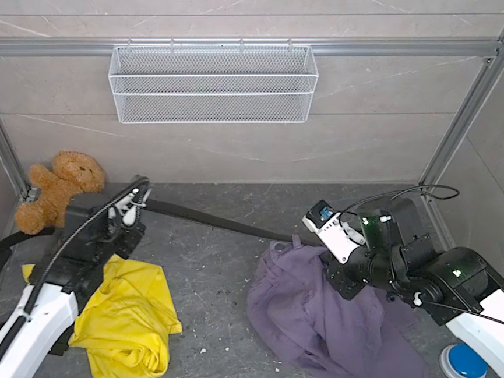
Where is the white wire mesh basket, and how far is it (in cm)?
(183, 76), 99.1 cm
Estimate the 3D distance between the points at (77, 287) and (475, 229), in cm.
100.9
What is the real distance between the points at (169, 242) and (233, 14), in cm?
55.2
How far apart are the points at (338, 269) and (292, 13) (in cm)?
57.1
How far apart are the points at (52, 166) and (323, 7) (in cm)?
77.3
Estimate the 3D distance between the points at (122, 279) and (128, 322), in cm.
14.4
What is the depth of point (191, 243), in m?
1.100
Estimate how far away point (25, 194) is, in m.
1.242
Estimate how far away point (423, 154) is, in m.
1.193
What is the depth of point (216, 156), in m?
1.190
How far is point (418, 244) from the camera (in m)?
0.520
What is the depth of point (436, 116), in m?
1.099
